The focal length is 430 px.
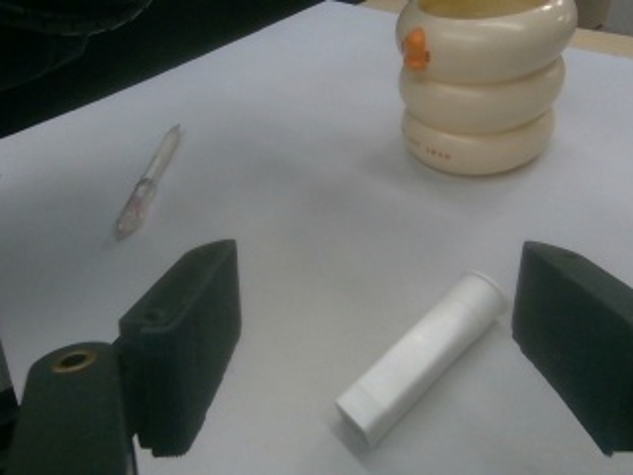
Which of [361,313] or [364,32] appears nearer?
[361,313]

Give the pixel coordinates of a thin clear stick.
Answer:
(145, 183)

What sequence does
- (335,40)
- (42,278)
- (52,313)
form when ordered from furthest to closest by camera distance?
(335,40)
(42,278)
(52,313)

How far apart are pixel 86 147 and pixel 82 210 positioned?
104mm

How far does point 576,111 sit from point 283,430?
1.011ft

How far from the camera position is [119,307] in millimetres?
258

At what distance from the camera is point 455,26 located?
0.225m

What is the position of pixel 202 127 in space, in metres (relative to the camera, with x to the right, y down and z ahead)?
(-0.104, -0.101, 0.401)

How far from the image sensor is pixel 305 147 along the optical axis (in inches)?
13.62

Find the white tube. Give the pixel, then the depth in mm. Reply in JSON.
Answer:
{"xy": [424, 357], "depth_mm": 176}

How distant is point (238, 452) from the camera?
0.607 feet

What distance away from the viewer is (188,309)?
74mm

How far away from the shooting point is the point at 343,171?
1.035 ft

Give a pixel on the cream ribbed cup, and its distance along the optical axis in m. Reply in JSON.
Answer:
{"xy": [481, 84], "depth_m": 0.235}

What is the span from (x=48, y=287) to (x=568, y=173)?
34.4cm

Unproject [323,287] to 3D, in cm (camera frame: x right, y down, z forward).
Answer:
(0.4, 2.8, 24.0)

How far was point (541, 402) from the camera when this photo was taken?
6.87 inches

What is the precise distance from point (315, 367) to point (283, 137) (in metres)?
0.216

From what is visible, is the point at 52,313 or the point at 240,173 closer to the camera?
the point at 52,313

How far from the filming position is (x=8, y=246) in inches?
12.66
